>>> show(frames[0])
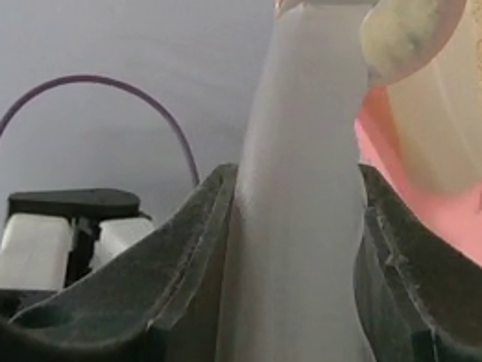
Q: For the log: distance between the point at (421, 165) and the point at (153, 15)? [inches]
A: roughly 16.5 inches
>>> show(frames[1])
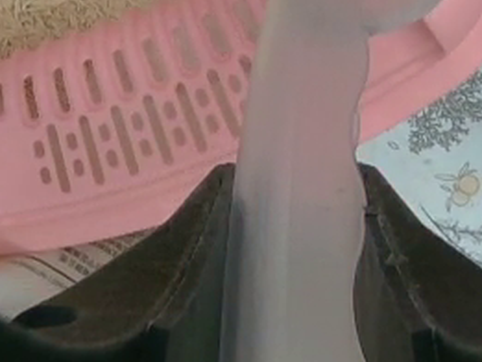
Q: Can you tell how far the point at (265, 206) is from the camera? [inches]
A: roughly 4.9 inches
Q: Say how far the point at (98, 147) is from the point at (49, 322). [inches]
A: roughly 7.7 inches
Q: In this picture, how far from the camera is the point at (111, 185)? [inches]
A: roughly 10.6 inches
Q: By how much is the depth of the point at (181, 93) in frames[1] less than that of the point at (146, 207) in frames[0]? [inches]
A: 24.2 inches
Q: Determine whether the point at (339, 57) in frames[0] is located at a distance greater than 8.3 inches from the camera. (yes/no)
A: no
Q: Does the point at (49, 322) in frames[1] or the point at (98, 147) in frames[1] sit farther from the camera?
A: the point at (98, 147) in frames[1]
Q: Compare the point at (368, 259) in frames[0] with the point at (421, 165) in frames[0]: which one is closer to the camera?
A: the point at (368, 259) in frames[0]
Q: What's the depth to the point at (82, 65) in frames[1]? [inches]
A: roughly 10.4 inches
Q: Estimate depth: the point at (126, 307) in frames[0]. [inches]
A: roughly 3.2 inches
